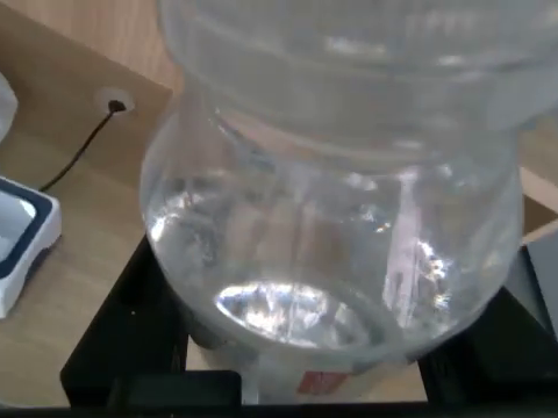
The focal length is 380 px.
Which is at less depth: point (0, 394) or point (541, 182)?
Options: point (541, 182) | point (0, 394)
point (0, 394)
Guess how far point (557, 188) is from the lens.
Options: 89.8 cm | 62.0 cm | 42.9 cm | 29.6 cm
42.9 cm
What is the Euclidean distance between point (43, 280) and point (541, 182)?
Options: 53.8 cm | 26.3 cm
53.8 cm
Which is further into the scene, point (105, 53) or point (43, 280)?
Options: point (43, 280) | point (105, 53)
point (105, 53)
